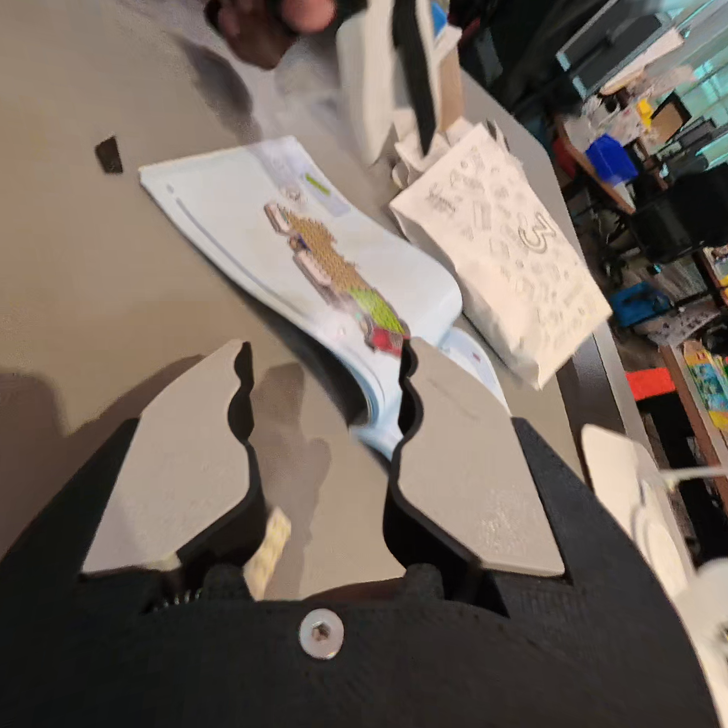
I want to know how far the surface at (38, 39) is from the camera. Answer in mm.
173
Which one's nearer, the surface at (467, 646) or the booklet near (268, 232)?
surface at (467, 646)
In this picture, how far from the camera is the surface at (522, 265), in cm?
31.6
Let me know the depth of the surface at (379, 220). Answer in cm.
30.3
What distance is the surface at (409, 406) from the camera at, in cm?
10.2
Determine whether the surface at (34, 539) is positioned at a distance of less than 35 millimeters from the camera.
Nope
